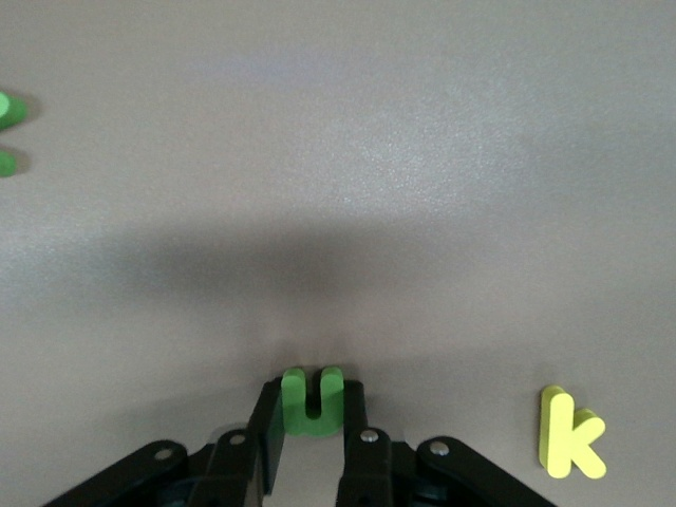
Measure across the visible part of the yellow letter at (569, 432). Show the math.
Physical size: about 2.2 cm
Endpoints: (539, 432), (603, 432)
Size in the image = 603 - 539 = 64 px
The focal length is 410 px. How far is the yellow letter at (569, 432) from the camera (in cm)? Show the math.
Distance = focal length * physical size / size in the image = 410 * 2.2 / 64 = 14.1 cm
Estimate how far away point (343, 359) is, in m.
0.156
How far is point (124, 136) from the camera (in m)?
0.148
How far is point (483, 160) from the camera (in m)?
0.149
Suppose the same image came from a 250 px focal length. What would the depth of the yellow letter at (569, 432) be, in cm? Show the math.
Distance = focal length * physical size / size in the image = 250 * 2.2 / 64 = 8.6 cm
